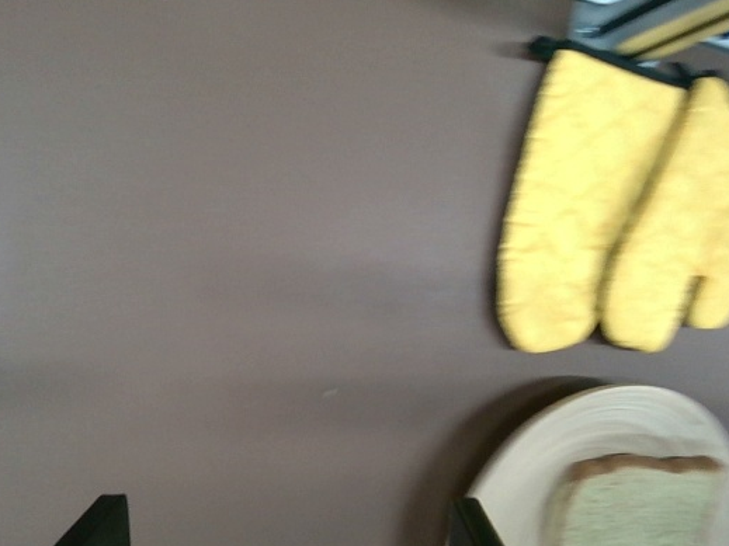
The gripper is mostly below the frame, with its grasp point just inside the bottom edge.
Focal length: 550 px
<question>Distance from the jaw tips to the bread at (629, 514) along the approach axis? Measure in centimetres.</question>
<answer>Still 27.0cm.</answer>
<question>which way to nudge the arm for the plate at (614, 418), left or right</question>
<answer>Right!</answer>
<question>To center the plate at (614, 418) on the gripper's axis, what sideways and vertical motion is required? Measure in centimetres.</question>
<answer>It's 24.4cm to the right and 3.8cm down in the gripper's frame.</answer>
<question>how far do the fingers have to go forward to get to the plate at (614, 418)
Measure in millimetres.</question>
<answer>Roughly 269mm ahead of the tips.</answer>
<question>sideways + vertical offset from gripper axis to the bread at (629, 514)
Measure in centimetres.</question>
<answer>To line the gripper up with the bread at (629, 514) in its own frame, it should move 26.2cm to the right and 11.9cm down.</answer>
